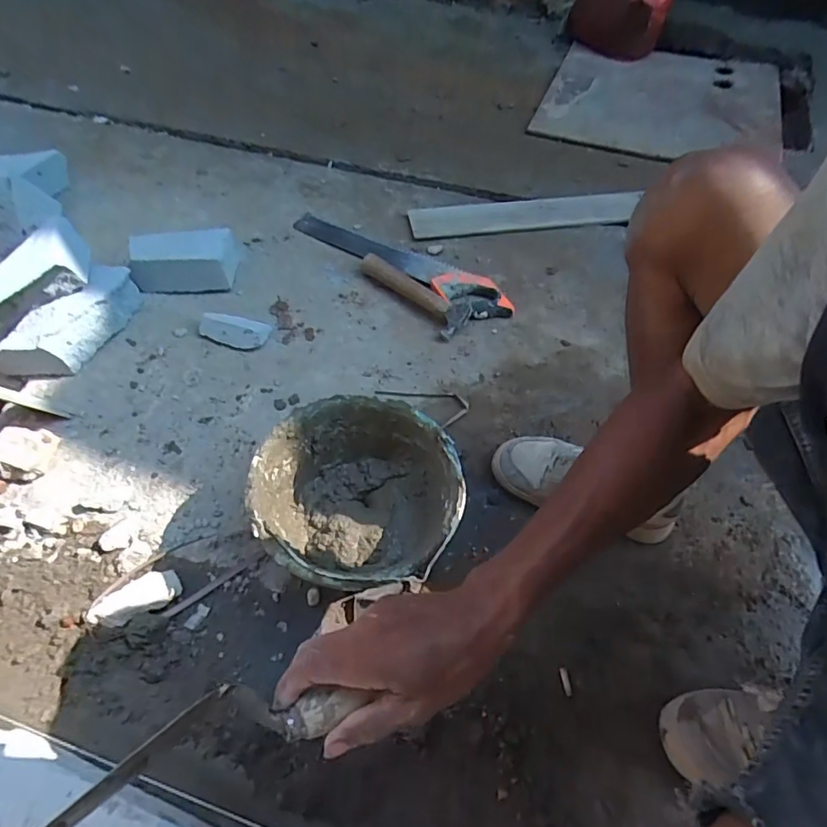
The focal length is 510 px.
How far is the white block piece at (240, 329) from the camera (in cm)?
95.5
